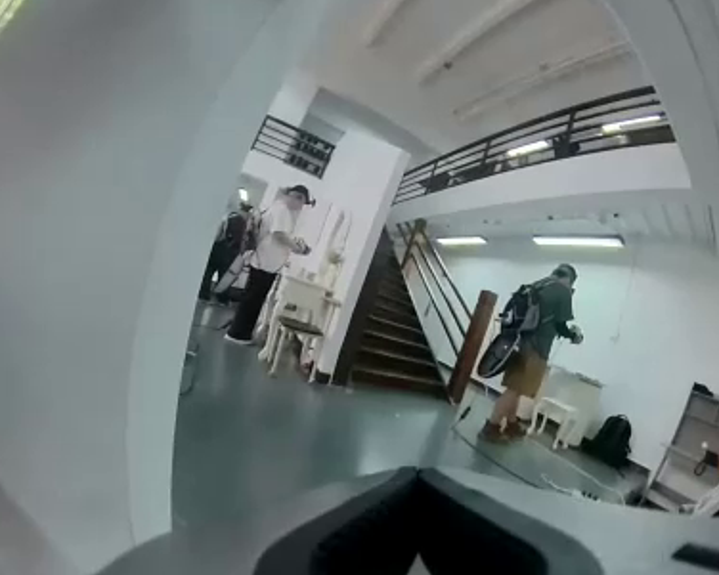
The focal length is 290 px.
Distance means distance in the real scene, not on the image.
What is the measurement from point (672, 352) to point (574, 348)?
1163 millimetres

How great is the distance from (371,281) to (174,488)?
1935 millimetres

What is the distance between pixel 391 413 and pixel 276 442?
1.043 meters

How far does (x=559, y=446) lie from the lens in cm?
210.6

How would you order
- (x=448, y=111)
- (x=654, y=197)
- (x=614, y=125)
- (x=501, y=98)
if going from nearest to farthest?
(x=654, y=197) < (x=614, y=125) < (x=501, y=98) < (x=448, y=111)

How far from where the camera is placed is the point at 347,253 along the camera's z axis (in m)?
2.615

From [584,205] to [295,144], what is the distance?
17.693 ft

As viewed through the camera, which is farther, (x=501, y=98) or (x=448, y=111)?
(x=448, y=111)

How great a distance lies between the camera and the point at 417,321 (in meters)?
3.798

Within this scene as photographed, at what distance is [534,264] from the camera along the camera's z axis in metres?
3.809

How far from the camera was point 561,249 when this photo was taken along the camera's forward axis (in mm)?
3462

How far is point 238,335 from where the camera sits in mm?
2781

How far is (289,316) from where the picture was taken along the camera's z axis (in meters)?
2.603

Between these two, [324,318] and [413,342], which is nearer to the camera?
[324,318]

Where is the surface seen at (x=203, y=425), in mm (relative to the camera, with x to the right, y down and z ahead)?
(-764, 622, 1227)

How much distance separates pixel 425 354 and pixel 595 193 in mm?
2529

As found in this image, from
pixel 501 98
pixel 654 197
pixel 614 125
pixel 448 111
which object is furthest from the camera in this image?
pixel 448 111

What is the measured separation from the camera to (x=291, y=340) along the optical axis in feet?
11.154

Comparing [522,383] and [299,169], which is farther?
[299,169]

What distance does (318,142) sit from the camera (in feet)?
20.289

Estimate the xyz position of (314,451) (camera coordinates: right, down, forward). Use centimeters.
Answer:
(-24.7, 79.7, 128.6)

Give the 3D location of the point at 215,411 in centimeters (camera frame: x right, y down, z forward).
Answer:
(-77.7, 62.1, 138.3)

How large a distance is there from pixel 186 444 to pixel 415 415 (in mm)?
1693
